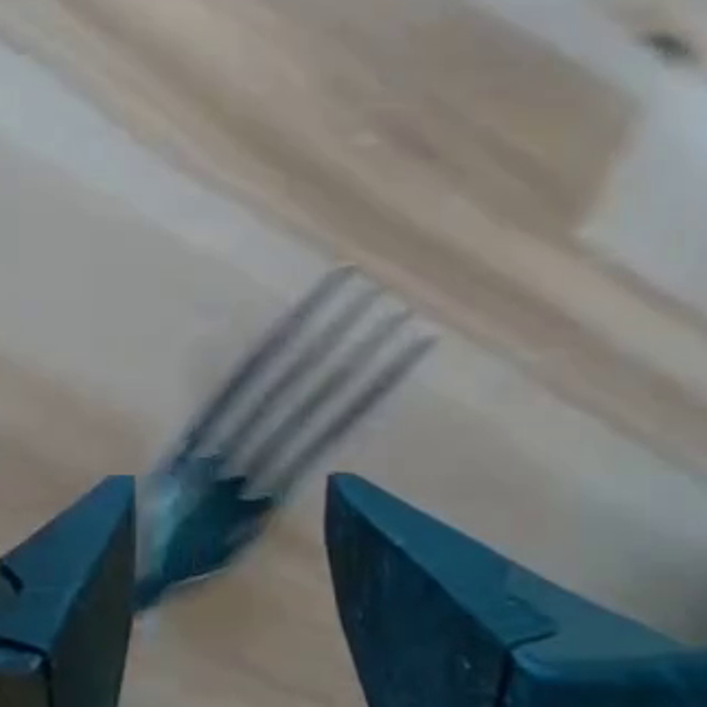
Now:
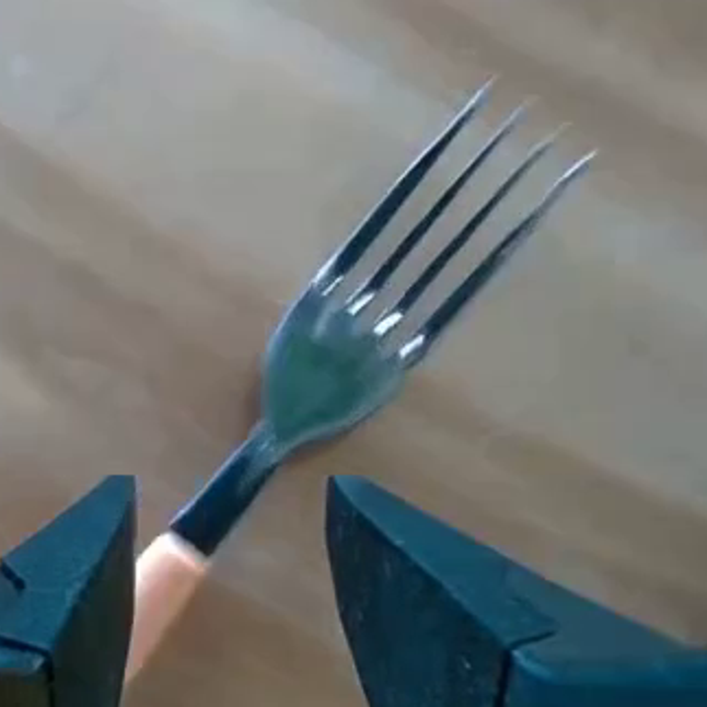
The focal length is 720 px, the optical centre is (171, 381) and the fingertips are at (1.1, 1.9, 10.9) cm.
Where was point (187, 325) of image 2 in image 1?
[62, 466]
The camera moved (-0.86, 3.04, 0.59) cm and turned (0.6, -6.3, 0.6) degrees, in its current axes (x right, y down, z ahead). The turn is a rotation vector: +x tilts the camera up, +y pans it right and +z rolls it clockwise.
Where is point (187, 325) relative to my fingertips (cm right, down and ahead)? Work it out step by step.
Same point in image 1: (62, 466)
Lens distortion: small
Without the rotation = (62, 466) rotated by (-0.6, 6.3, -0.6) degrees = (143, 473)
Parallax in y = 473 - 325 = 148 px
Pixels from centre = 473 - 381 = 92 px
Depth = (focal length · move down - pixels from centre · move ahead) / parallax = (720 · 3.04 - 92 · 0.59) / 148 = (2188.8 - 54.28) / 148 = 2134.52 / 148 = 14.4 cm
Right of the camera = (x - centre x) · depth / focal length = (187 - 171) · 14.4 / 720 = 0.3 cm
Down from the camera = (y - centre y) · depth / focal length = (325 - 381) · 14.4 / 720 = -1.1 cm
From the fingertips = (right, down, depth) - fingertips = (0.3, -1.1, 14.4) - (1.1, 1.9, 10.9) = (-0.8, -3.0, 3.5) cm
Would the fingertips close on that exact spot? no
